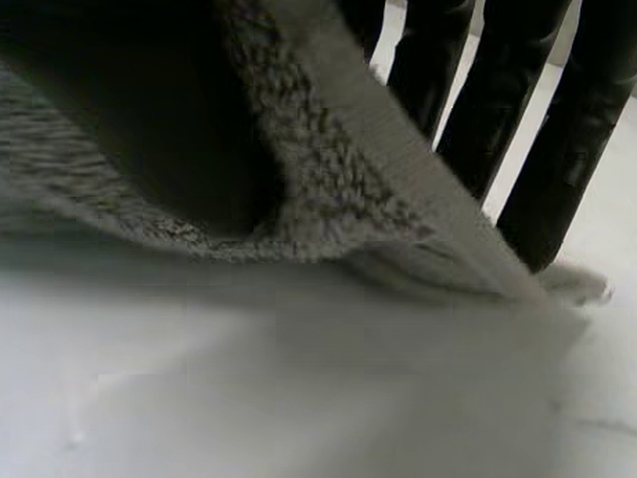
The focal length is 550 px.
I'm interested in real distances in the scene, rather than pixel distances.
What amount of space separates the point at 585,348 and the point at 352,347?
7.7 cm

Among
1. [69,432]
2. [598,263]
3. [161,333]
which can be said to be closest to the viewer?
[69,432]

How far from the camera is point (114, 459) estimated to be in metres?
0.11

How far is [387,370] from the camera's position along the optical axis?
0.471 ft

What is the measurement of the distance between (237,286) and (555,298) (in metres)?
0.11

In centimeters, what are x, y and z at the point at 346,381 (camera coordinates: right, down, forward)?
(0.7, 3.6, 13.8)

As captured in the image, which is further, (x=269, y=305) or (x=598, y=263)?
(x=598, y=263)

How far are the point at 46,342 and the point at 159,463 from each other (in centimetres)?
4.5

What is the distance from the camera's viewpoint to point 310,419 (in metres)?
0.13

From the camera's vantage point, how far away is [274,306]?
159 millimetres

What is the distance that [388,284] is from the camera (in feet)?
0.58

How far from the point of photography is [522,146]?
323mm

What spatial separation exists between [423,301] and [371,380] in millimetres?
42

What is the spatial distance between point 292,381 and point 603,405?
0.09 m

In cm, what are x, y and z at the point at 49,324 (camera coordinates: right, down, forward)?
(-6.6, 2.1, 13.8)

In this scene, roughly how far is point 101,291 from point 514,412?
115 mm

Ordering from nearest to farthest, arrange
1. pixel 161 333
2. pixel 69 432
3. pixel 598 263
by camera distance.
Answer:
1. pixel 69 432
2. pixel 161 333
3. pixel 598 263

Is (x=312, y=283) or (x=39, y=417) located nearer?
(x=39, y=417)

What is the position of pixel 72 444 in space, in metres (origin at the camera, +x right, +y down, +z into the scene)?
(-0.049, 0.041, 0.111)

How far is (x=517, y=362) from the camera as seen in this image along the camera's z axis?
0.507 feet

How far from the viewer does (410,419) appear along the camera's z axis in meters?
0.13

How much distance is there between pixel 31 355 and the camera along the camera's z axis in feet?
0.42

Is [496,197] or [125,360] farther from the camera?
[496,197]
